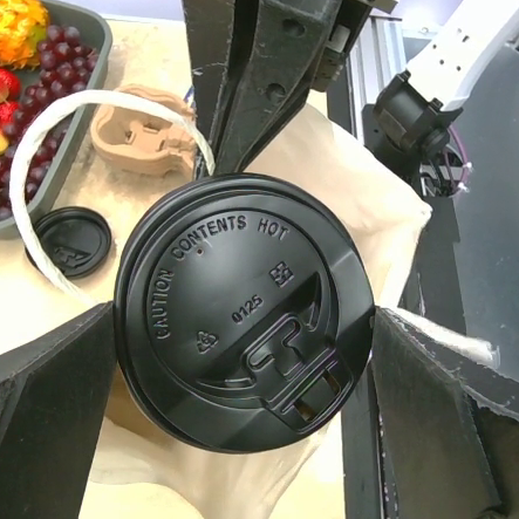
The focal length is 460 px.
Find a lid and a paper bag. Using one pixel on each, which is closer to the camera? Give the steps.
Lid: at (244, 296), depth ≈ 14.2 cm
Paper bag: at (314, 155), depth ≈ 26.8 cm
Comparison: 14.2 < 26.8
Closer to the camera: lid
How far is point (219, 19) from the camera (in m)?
0.154
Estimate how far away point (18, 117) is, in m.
0.558
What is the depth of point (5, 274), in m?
0.512
